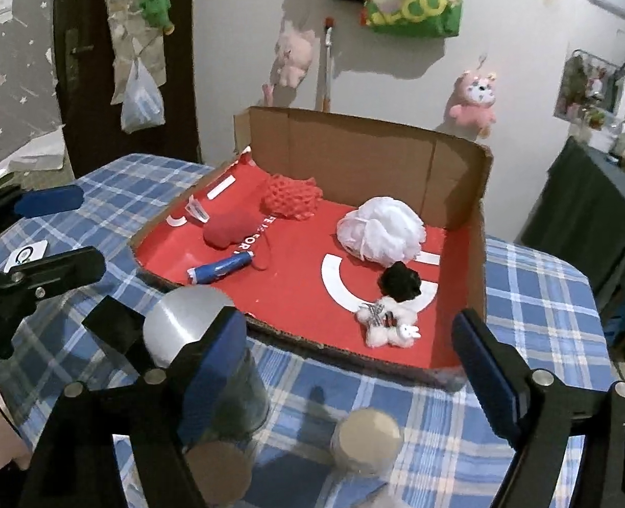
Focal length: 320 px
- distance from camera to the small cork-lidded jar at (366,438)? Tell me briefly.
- Close to 6.1 in.
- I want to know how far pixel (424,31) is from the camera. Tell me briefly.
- Looks like 31.8 in.
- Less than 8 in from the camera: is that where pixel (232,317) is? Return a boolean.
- True
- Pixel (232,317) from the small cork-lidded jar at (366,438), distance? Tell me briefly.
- Around 4.3 in.
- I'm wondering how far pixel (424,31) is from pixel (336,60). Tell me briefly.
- approx 16.9 in
